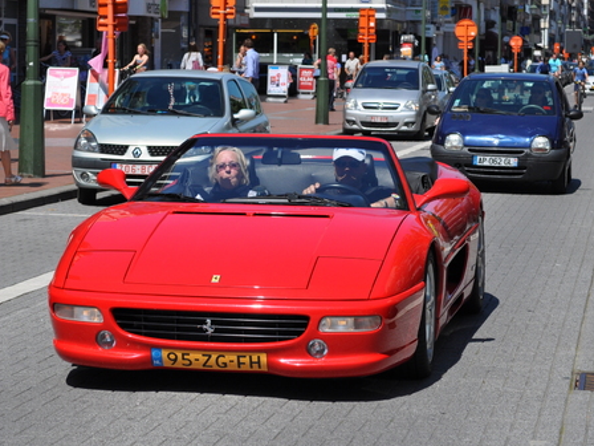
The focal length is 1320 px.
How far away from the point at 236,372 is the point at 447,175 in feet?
9.83

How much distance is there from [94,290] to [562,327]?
11.0 feet

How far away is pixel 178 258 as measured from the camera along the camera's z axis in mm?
6260

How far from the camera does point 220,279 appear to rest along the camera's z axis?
19.9ft

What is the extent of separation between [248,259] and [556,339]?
251 cm

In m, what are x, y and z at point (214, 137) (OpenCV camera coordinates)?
(-0.47, -0.48, 7.48)

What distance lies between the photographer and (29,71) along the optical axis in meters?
17.5

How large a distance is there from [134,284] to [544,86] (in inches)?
544

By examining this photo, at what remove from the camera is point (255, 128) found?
17.3 meters

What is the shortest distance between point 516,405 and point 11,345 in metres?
2.98

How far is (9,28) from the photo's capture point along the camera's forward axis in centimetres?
3384

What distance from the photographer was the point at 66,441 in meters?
5.47

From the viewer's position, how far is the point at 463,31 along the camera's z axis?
199ft

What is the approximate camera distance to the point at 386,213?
6.95m

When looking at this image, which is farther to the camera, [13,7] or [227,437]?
[13,7]

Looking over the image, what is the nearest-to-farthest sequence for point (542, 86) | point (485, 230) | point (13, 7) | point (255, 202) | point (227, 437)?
point (227, 437) → point (255, 202) → point (485, 230) → point (542, 86) → point (13, 7)

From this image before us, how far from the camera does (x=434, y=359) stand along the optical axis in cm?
727

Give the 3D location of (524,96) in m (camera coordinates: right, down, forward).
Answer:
(3.24, -1.81, 19.00)

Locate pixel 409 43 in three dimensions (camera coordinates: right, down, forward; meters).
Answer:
(5.33, -8.55, 63.26)

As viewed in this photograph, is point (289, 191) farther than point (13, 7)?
No

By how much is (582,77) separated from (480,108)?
47.6 metres

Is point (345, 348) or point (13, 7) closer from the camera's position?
point (345, 348)

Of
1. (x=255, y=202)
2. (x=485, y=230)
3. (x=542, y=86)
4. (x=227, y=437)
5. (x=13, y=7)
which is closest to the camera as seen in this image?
(x=227, y=437)
